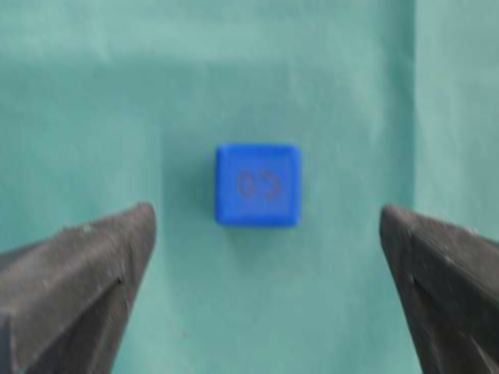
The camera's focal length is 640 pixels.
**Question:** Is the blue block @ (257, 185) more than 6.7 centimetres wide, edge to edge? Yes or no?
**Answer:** No.

